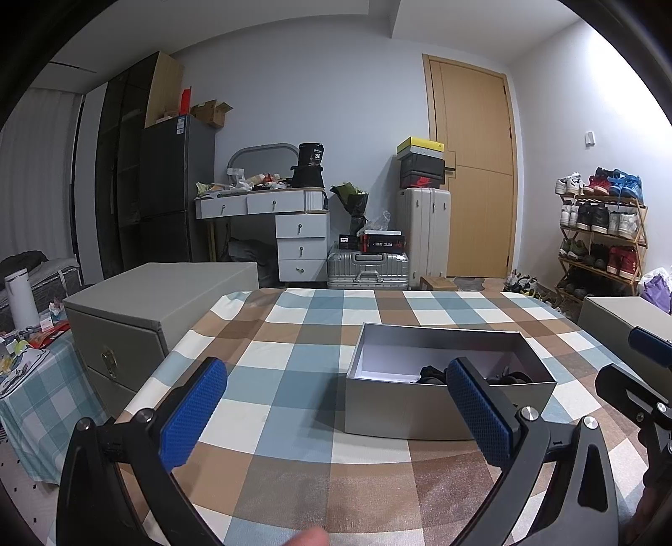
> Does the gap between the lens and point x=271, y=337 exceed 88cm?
no
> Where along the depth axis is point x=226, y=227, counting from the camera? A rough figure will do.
203cm
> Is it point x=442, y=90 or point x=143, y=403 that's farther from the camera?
point x=442, y=90
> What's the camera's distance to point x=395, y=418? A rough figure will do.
18cm
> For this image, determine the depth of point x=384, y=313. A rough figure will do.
45cm
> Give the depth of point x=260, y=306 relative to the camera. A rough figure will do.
47cm
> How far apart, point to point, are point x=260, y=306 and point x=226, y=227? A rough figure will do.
184cm
